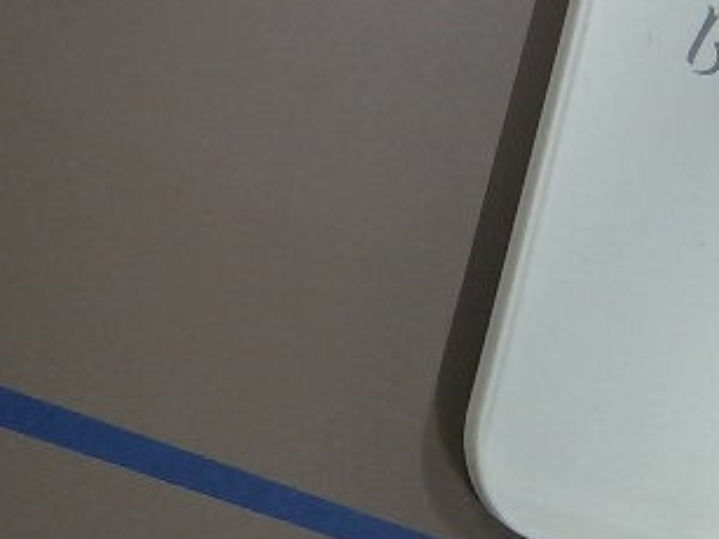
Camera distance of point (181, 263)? Depth: 12.5 in.
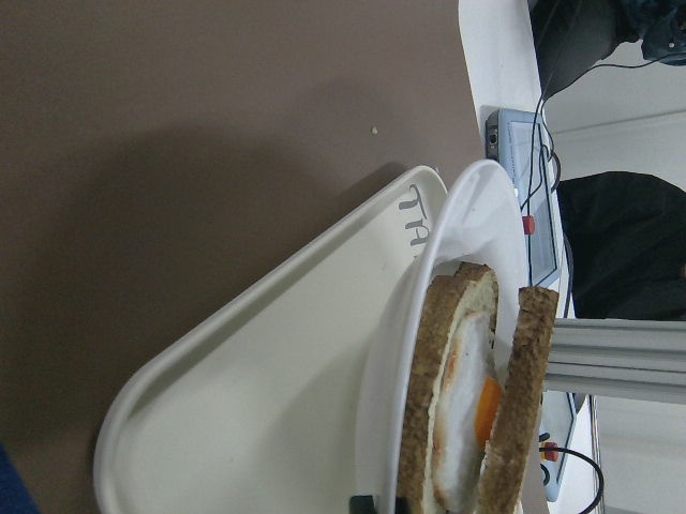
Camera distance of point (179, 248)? Depth: 7.1 in.
